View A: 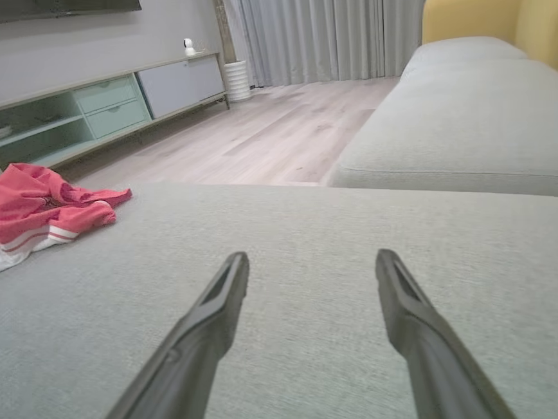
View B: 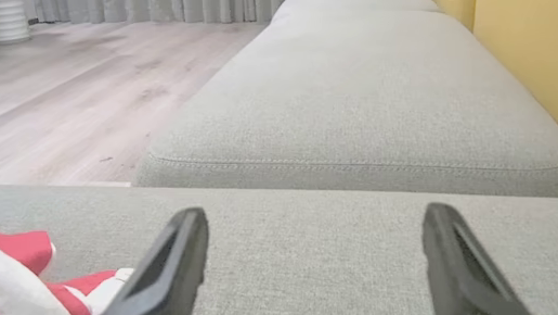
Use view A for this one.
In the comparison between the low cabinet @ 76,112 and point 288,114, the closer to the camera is the low cabinet @ 76,112.
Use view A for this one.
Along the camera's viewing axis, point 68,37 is 7.3 ft out.
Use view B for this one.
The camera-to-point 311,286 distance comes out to 1.0 ft.
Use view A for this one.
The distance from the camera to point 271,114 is 8.9 ft.
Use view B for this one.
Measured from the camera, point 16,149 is 5.4 ft away.
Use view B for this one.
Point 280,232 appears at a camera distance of 1.2 ft.
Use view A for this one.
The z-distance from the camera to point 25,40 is 6.6 ft.
